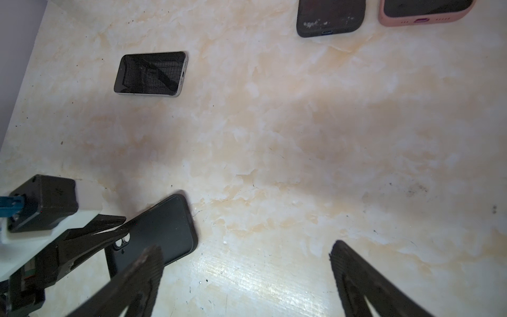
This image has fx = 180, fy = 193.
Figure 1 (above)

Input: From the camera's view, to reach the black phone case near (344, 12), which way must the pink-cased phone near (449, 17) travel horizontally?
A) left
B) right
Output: A)
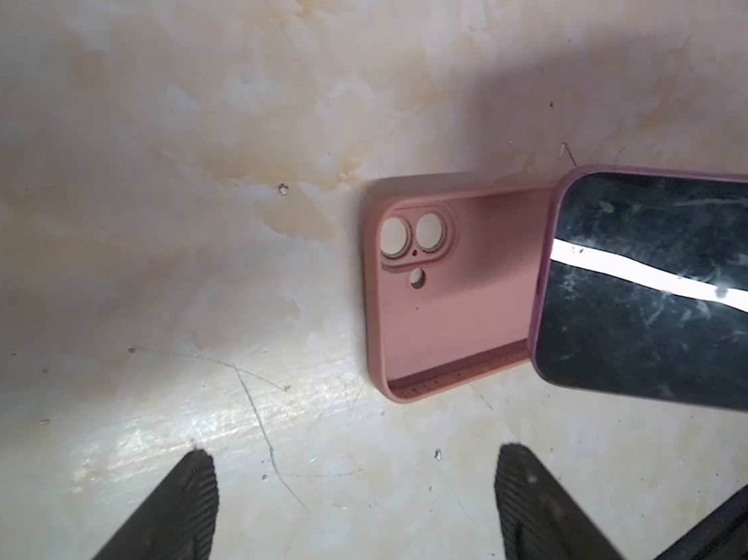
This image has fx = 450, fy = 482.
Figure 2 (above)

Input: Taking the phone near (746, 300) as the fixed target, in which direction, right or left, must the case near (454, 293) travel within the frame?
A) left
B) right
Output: B)
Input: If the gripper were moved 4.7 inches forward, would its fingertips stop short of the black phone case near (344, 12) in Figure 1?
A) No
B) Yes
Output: B)
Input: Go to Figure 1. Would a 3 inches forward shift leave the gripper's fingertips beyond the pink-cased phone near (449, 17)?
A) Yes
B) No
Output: B)
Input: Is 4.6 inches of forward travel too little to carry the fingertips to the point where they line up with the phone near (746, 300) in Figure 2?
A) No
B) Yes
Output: A)
